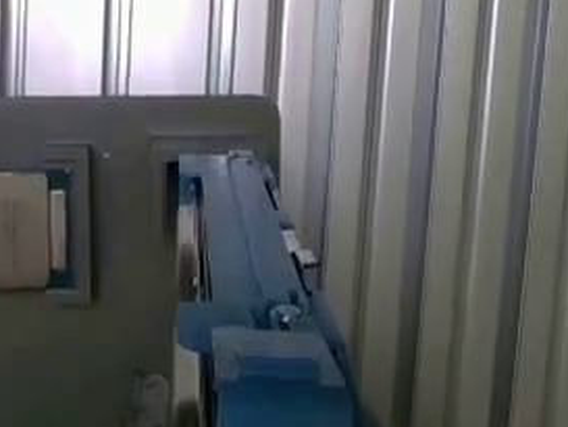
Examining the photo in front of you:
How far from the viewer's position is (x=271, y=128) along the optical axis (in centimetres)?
30.8

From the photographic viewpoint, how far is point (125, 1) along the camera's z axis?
0.969 ft

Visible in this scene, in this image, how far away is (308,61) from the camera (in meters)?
0.310

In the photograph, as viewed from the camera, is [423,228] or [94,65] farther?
[423,228]

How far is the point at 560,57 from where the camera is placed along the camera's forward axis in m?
0.325

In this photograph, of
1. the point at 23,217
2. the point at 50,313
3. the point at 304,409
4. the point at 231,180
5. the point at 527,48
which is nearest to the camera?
the point at 304,409

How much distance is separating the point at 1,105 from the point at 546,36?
0.207 m

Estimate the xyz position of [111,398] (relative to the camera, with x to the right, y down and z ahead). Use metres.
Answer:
(-0.067, 0.071, 0.315)

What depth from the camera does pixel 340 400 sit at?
4.59 inches

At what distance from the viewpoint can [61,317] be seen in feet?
1.000

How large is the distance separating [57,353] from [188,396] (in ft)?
0.634

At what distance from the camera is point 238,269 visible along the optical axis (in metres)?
0.161

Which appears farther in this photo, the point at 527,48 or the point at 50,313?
the point at 527,48

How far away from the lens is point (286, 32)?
30.7 centimetres

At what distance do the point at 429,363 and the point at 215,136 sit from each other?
12.5 cm

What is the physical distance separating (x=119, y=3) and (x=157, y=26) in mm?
16

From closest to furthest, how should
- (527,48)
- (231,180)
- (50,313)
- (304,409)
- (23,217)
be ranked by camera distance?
(304,409), (231,180), (23,217), (50,313), (527,48)

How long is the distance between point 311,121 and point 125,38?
0.077 m

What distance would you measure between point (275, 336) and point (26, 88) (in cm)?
20.0

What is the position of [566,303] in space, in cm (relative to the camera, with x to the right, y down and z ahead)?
(11.0, 3.5, 34.3)

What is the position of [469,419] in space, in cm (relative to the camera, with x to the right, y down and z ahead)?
(7.2, 8.1, 34.5)

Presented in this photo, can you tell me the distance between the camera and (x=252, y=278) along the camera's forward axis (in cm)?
15.7

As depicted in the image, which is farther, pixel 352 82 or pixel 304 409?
pixel 352 82
